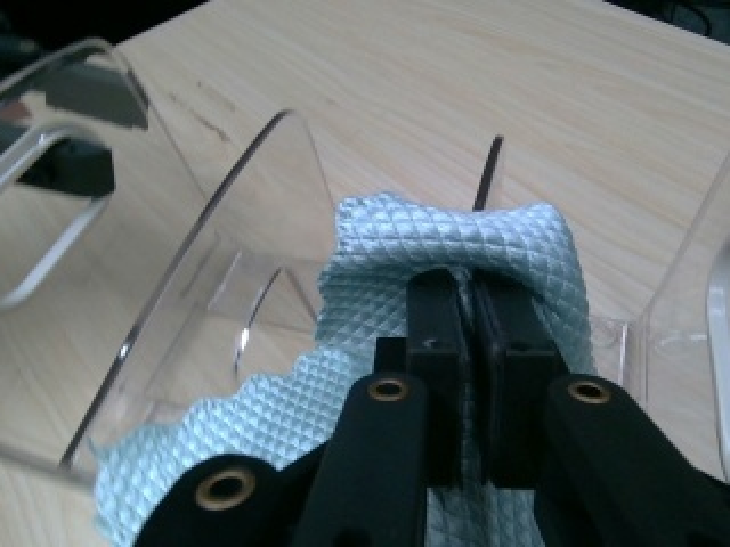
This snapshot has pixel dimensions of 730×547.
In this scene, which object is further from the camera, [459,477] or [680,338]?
[680,338]

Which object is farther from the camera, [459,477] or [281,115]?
[281,115]

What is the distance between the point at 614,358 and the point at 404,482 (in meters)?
0.224

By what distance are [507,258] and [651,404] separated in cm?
18.4

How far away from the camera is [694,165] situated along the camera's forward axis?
1.001 ft

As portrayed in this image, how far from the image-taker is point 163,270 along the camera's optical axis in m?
0.316

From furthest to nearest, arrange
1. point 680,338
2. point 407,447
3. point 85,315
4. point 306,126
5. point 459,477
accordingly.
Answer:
1. point 306,126
2. point 85,315
3. point 680,338
4. point 459,477
5. point 407,447

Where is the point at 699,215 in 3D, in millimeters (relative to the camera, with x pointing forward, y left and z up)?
(281, -202, 35)

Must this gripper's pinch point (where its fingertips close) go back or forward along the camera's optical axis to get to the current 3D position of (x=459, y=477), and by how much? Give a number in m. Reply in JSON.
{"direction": "back", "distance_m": 0.032}

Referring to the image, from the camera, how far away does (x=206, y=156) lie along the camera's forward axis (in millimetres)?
374

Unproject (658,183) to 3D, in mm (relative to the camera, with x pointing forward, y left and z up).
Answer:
(301, -188, 58)

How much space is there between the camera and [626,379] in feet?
0.764

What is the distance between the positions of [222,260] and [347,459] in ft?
0.890

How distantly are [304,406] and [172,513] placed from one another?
5.7cm

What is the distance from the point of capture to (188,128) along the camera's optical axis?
397mm

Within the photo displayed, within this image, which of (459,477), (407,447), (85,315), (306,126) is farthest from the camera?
(306,126)

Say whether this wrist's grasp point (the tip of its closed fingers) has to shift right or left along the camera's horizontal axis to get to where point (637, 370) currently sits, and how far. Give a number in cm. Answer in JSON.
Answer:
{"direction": "right", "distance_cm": 11.7}

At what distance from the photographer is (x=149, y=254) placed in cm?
32.6

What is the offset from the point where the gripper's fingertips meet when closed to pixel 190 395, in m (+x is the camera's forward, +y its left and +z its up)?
(0.153, 0.108, -0.054)

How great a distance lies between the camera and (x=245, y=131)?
0.386 meters

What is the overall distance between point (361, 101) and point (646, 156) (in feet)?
0.697

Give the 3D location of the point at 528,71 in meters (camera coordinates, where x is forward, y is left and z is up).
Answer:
(0.385, -0.131, 0.161)

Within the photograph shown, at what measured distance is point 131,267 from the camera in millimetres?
321

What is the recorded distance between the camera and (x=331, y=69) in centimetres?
42.0

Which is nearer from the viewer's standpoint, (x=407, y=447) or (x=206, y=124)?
(x=407, y=447)

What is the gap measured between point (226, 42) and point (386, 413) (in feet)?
1.576

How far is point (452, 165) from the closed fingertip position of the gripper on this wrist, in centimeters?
24.3
